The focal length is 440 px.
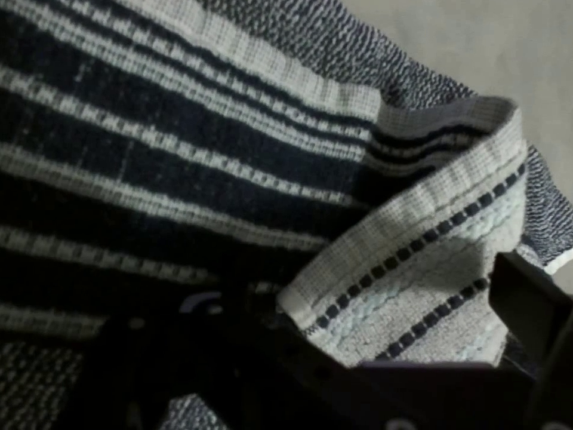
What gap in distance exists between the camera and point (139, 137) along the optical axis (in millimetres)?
133

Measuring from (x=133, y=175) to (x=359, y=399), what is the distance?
0.09 m

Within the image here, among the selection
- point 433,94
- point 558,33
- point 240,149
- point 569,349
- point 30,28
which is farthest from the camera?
point 558,33

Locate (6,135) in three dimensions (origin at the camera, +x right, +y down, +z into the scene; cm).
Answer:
(-7.2, -2.0, 11.5)

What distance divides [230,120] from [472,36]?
7.20 inches

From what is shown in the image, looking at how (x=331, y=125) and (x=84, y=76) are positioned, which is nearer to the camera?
(x=84, y=76)

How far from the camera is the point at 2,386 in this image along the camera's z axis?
0.381 feet

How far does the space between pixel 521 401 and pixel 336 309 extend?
3.03 inches

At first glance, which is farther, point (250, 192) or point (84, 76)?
point (250, 192)

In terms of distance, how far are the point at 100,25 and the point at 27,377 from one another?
9.9 cm

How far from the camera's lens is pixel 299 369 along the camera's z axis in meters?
0.09

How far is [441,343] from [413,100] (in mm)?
106

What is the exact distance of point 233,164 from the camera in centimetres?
15.1

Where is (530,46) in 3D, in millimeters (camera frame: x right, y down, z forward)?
(168, -115, 298)

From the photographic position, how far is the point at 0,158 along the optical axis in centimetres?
11.4

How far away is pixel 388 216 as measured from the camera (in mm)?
157

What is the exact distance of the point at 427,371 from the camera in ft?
0.31

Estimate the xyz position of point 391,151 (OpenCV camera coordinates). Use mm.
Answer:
(45, -28, 189)

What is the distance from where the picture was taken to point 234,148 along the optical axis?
0.15 metres

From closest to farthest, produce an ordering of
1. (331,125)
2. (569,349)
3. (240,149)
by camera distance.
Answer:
(569,349), (240,149), (331,125)

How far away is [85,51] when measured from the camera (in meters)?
0.12
